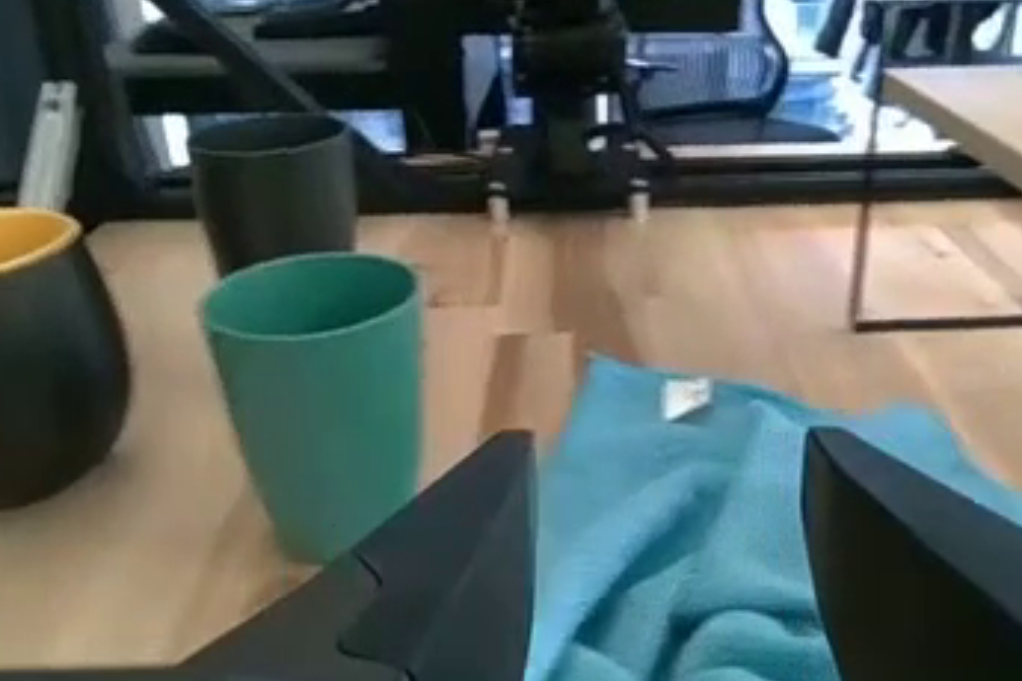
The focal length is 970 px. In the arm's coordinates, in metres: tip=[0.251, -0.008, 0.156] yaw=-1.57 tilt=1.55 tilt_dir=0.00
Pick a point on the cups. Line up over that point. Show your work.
Cups: pixel (321, 398)
Going straight down, the gripper lands: below the image
Offset right in the image ~ -0.103 m
Offset up in the image ~ 0.197 m
Image right, in the arm's axes = (cos(yaw), sin(yaw)) = (cos(-1.57), sin(-1.57)) = (0.001, -1.000)
Image up, in the arm's axes = (-sin(yaw), cos(yaw)) = (1.000, 0.001)
Move = offset right * image right + offset up * image up = -0.103 * (0.001, -1.000) + 0.197 * (1.000, 0.001) = (0.197, 0.103) m
New position = tip + move = (0.251, -0.008) + (0.197, 0.103) = (0.448, 0.095) m
Length of the move = sqrt(0.197**2 + 0.103**2) = 0.222 m
Lined up before the move (within 0.02 m)? 0.222 >= 0.02, so no
